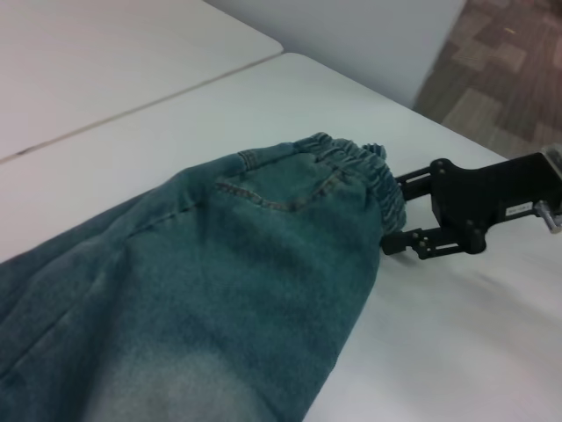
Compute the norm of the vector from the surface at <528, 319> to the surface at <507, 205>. About 11.3 cm.
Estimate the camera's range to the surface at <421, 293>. About 44.4 cm.
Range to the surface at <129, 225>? About 38.9 cm.
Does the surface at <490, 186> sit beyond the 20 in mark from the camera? No.
